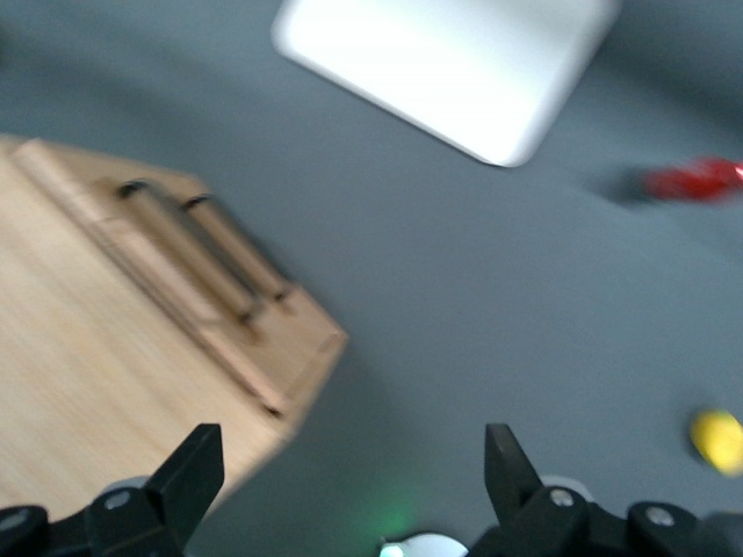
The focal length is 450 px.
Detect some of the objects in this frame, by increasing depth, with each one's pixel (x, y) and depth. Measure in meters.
- wooden box: [101, 381], 0.327 m
- red object: [711, 179], 0.486 m
- white tray: [488, 79], 0.623 m
- yellow ball: [716, 434], 0.631 m

